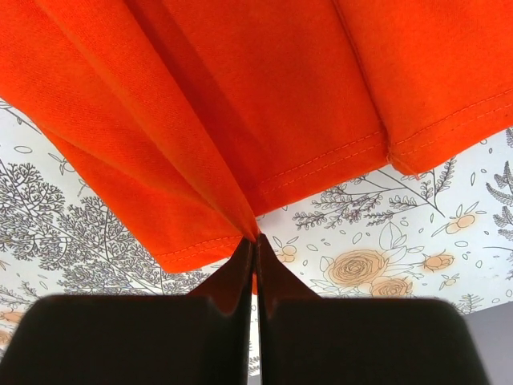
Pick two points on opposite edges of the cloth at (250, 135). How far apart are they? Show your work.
Actual span ≈ 19.0 cm
Edge pixels: (46, 135), (487, 135)
Apparent span = 487 - 46 = 441 px
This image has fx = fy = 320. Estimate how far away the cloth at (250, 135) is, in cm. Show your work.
Distance = focal length * actual span / apparent span = 320 * 19.0 / 441 = 13.8 cm
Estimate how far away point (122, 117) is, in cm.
12.7
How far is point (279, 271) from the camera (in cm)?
9.3
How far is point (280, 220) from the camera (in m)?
0.18
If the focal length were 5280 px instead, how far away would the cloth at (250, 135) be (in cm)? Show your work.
Distance = focal length * actual span / apparent span = 5280 * 19.0 / 441 = 227.5 cm
